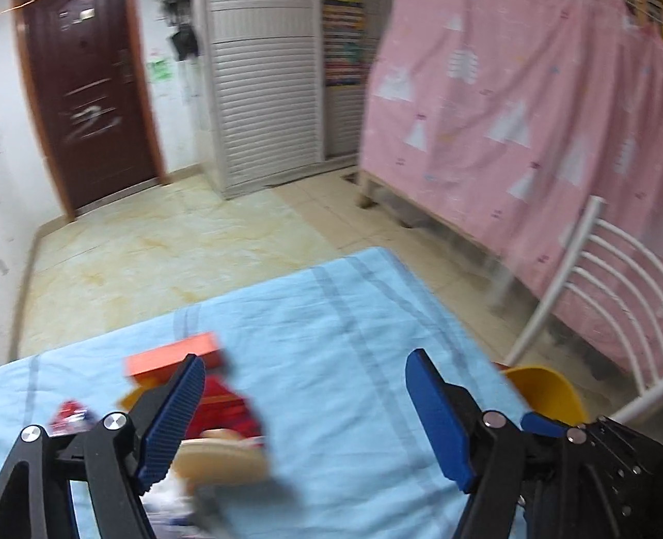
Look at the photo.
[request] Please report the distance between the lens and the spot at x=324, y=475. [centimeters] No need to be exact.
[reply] The spot at x=324, y=475 appears at a camera distance of 20 cm.
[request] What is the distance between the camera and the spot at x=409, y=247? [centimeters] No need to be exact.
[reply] The range from the camera to the spot at x=409, y=247 is 166 cm.
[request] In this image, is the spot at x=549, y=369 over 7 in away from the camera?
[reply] yes
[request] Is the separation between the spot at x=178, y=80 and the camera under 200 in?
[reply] yes
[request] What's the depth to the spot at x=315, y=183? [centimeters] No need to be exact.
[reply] The camera is separated from the spot at x=315, y=183 by 216 cm.
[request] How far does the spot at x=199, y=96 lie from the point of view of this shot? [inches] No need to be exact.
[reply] Looking through the camera, the spot at x=199, y=96 is about 64 in away.
